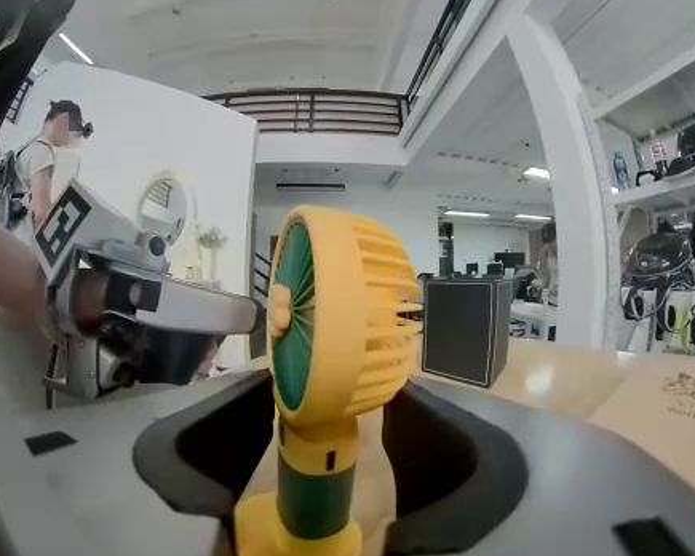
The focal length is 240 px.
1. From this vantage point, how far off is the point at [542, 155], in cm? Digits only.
268
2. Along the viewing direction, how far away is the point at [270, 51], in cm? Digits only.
322
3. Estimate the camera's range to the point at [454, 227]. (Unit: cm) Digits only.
497
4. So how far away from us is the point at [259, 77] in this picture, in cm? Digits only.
381
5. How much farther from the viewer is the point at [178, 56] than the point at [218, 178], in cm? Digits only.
129
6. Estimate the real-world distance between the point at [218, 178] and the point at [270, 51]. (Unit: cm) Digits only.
376
